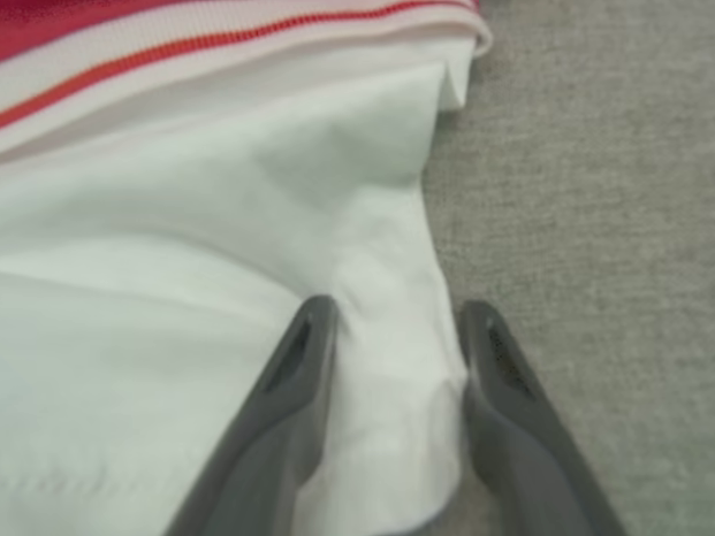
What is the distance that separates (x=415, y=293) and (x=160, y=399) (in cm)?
4.4

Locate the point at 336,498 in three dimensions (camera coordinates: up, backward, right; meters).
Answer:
(-0.034, -0.083, -0.003)

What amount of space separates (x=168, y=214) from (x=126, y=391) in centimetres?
3.0

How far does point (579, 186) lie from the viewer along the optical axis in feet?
0.32

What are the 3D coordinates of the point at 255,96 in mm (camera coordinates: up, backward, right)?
(31, -106, -18)

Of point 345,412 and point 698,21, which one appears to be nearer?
point 345,412

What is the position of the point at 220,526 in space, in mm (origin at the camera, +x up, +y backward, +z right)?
(-30, -67, -16)

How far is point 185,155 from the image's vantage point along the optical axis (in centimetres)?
9.8

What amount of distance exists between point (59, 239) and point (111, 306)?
1.6 cm

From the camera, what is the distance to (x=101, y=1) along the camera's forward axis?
11.2 centimetres

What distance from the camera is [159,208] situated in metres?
0.10

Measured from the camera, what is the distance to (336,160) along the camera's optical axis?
0.10m

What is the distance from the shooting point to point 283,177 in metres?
0.10

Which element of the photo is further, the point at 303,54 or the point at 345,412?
the point at 303,54

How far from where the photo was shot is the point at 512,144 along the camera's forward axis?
0.10 meters

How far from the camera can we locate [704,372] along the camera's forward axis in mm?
79

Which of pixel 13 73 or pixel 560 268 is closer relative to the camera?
pixel 560 268

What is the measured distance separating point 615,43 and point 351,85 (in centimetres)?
5.7

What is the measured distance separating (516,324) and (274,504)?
0.04m

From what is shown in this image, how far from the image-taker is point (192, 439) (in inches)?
3.49

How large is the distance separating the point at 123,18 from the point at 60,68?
1.5 cm
